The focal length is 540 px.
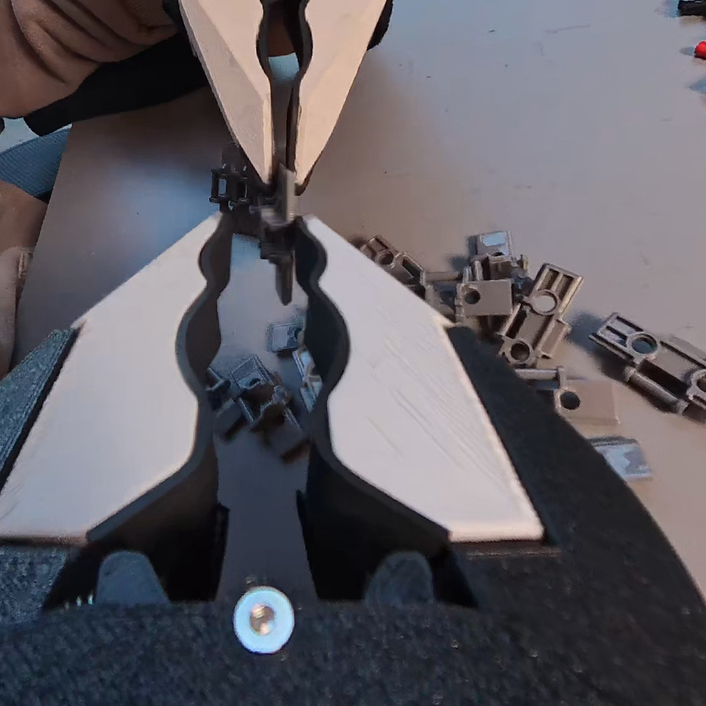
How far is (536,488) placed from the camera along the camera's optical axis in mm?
76

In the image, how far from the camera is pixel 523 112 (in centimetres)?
21.1

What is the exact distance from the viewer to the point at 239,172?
15.6 centimetres

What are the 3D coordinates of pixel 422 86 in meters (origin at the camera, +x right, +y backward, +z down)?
(0.030, -0.233, -0.123)

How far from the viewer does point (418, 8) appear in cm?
25.9

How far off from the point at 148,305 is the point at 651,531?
0.08 metres

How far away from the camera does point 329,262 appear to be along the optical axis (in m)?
0.11

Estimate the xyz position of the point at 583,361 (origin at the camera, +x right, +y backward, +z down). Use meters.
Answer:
(0.063, -0.167, -0.001)

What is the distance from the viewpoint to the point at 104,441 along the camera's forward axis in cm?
7.2

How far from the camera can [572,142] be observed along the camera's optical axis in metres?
0.20

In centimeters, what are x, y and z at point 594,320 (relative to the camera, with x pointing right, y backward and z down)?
(6.9, -17.1, -1.3)

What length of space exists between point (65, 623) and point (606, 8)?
10.90 inches

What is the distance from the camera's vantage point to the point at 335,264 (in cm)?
11.2

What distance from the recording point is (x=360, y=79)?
0.810 ft
